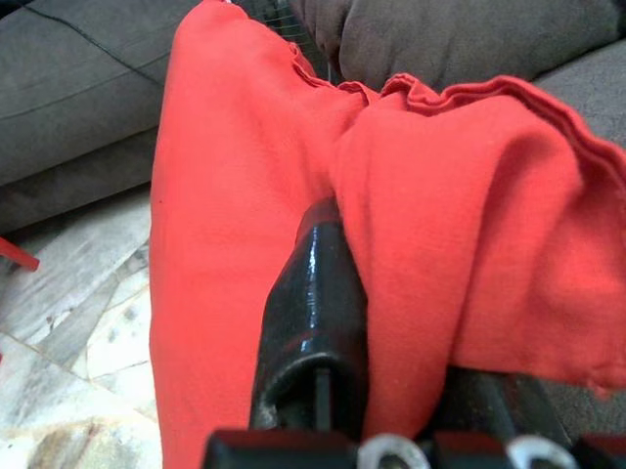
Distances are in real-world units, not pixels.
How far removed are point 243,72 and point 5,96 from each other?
828 mm

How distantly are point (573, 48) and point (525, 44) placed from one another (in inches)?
1.20

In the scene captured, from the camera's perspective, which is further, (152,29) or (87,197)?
(87,197)

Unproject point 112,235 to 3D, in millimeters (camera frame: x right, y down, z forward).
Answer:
(-495, 18, 971)

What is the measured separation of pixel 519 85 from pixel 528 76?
0.637 ft

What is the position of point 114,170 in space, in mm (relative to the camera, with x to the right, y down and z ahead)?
(-455, -134, 902)

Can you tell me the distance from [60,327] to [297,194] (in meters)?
0.907

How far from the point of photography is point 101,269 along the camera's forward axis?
899mm

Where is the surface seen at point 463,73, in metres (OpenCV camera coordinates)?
(0.084, -0.087, 0.220)

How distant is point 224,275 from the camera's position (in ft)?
0.357

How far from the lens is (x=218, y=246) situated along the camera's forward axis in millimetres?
114

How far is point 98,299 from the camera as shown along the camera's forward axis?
2.750 feet

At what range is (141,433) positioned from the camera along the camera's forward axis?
615 mm

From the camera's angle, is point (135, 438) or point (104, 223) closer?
point (135, 438)

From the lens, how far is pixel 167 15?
0.714 metres

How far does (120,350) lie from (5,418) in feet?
0.731

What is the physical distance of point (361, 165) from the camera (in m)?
0.063

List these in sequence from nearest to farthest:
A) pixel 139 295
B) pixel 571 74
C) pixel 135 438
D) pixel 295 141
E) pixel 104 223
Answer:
pixel 295 141 → pixel 571 74 → pixel 135 438 → pixel 139 295 → pixel 104 223

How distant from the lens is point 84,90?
0.743m

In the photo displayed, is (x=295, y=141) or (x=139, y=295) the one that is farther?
(x=139, y=295)

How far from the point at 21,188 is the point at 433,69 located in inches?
38.38

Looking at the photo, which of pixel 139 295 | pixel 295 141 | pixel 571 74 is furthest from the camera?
pixel 139 295

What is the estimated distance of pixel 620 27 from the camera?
21.9cm
